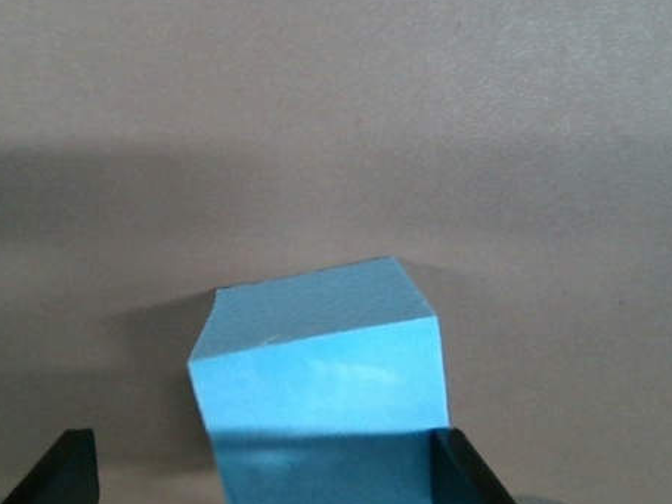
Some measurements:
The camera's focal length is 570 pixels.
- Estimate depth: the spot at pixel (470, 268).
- I'd say 0.192 m.
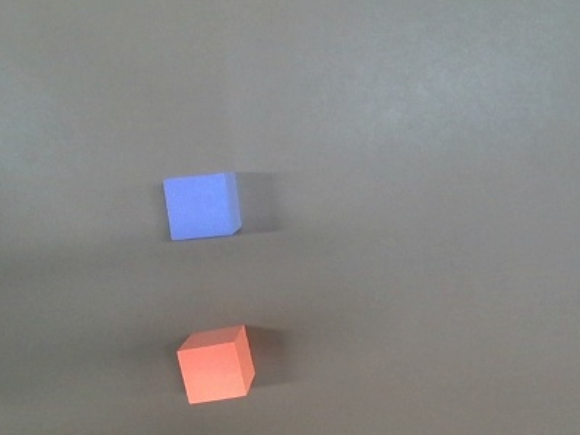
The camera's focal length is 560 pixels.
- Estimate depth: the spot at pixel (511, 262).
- I'd say 0.586 m.
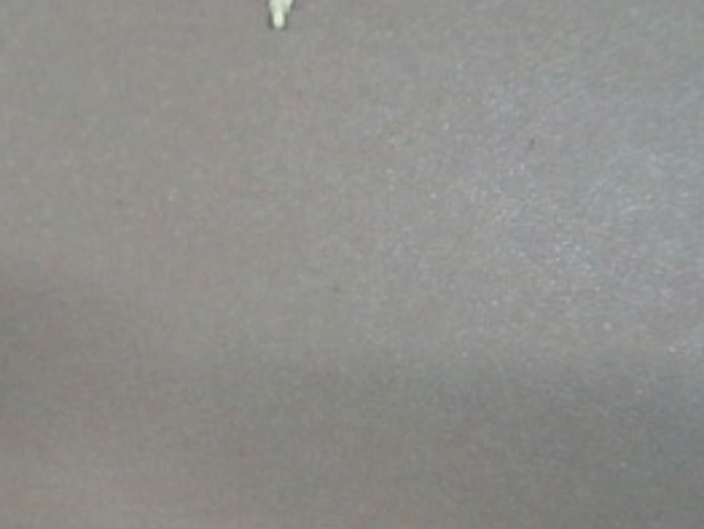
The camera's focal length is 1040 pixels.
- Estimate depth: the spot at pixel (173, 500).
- I'd say 0.170 m.
